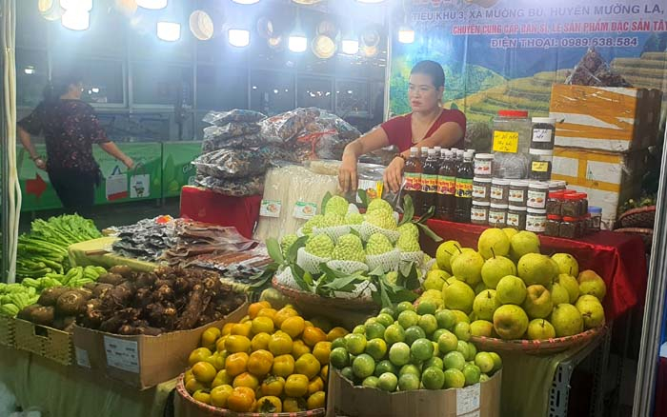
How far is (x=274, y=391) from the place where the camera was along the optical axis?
2.20 metres

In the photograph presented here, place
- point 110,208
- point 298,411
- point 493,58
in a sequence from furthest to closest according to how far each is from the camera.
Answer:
point 110,208, point 493,58, point 298,411

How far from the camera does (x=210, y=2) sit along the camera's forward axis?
10398 mm

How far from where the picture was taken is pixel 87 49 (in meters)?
9.42

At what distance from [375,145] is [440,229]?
1368 millimetres

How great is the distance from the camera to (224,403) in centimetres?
217

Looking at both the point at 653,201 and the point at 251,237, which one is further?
the point at 251,237

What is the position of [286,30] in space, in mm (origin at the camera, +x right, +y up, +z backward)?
(-679, 2558, -9109)

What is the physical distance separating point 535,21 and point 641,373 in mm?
2804

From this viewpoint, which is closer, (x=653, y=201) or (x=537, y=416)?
(x=537, y=416)

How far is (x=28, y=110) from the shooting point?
329 inches

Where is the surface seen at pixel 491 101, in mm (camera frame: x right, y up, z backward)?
(1131, 769, -4539)

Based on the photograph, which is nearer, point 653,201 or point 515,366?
point 515,366

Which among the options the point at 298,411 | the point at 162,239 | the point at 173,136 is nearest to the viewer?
the point at 298,411

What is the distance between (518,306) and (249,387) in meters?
0.97

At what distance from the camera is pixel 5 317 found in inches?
117

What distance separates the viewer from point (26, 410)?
116 inches

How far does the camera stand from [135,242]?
11.6 ft

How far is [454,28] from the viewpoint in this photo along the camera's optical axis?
4.56m

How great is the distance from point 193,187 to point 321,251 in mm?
1885

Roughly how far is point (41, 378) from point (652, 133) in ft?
10.7

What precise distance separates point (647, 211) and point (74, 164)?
4.70m

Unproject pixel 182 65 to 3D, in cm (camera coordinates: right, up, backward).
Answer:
(-261, 248, -1094)
